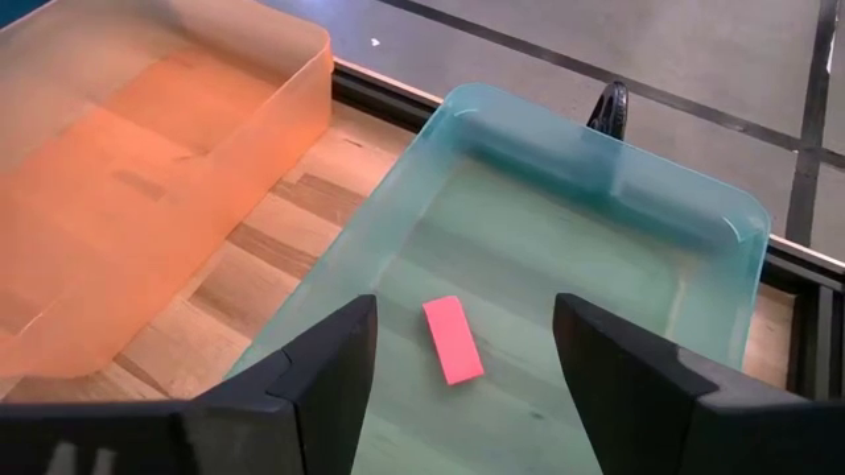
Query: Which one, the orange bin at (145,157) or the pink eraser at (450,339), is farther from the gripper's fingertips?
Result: orange bin
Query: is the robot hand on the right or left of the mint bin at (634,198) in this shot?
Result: left
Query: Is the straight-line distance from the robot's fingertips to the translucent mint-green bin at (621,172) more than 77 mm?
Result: Yep
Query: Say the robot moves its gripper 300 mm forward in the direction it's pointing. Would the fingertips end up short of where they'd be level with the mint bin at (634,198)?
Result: Nope
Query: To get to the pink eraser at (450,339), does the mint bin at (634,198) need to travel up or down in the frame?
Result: down
